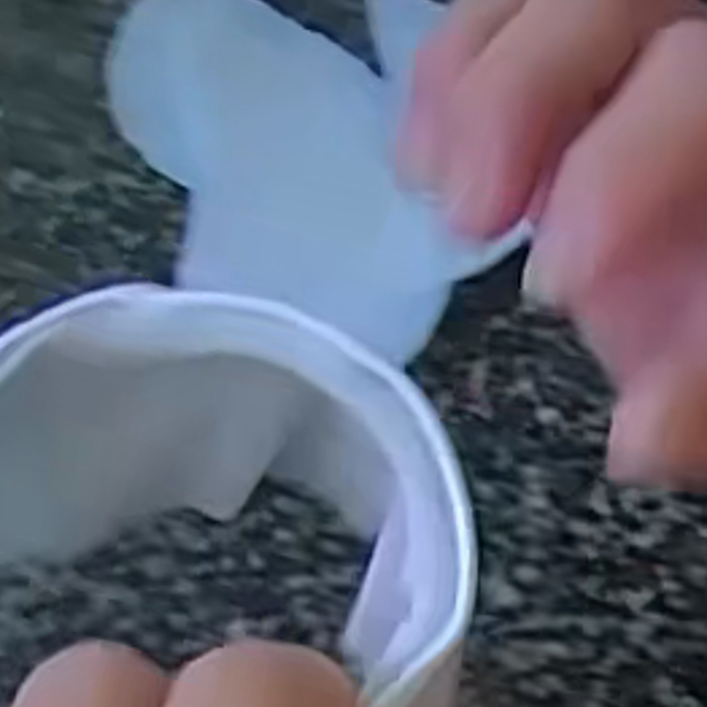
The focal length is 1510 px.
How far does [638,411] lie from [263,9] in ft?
0.948

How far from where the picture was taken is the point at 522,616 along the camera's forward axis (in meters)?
0.347

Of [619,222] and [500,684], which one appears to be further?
[500,684]

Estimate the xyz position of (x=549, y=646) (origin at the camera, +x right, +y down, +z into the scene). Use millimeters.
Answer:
(44, 65, 343)

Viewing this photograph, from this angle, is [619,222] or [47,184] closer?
[619,222]

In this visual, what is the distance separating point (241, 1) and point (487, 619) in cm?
21.7

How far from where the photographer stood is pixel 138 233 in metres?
0.414

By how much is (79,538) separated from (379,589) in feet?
0.165

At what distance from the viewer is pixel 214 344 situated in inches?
8.50

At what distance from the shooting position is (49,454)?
0.234 metres

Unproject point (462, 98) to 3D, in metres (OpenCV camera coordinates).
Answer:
(0.016, -0.037, 0.216)

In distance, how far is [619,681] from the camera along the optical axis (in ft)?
1.110

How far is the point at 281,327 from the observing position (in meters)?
0.213

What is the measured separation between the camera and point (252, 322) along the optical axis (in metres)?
0.214

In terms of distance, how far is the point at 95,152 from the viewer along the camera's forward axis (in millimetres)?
432

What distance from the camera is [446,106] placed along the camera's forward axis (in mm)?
219

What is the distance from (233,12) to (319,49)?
0.101 ft

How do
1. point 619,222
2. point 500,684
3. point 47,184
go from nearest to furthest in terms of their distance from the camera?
point 619,222, point 500,684, point 47,184

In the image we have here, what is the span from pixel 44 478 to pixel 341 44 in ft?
0.842

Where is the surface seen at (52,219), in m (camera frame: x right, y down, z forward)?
(-0.083, -0.037, 0.415)

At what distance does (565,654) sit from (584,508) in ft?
0.126

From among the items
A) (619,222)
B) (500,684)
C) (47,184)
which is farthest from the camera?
(47,184)
